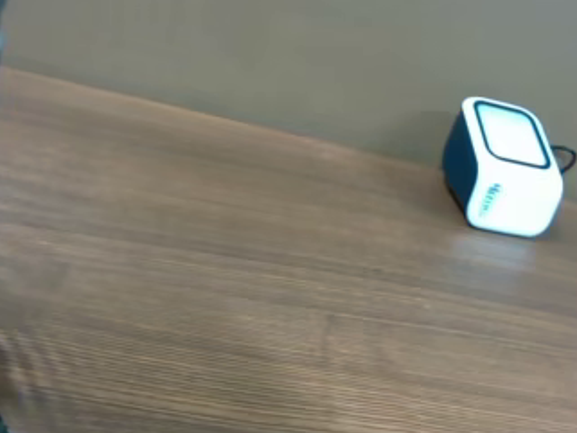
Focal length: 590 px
From where the picture was taken, the point at column 216, row 6 is about 574 mm away.
In this image, the point at column 164, row 74 is behind the point at column 410, row 230 by roughly 101 mm.
The distance between the lens and the point at column 532, row 247 is 541 mm.
